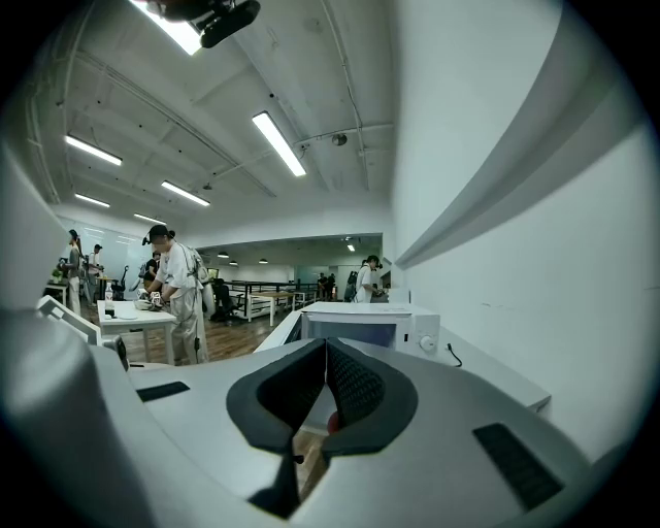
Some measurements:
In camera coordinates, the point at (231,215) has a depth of 3.99 m.
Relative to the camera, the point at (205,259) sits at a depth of 5.29 m.
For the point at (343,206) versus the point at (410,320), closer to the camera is the point at (410,320).
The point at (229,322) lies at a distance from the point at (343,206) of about 3.61 m.
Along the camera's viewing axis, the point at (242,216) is 3.88 m out.
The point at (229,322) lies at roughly 3.02 m from the camera.
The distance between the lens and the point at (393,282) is 2.87 m.
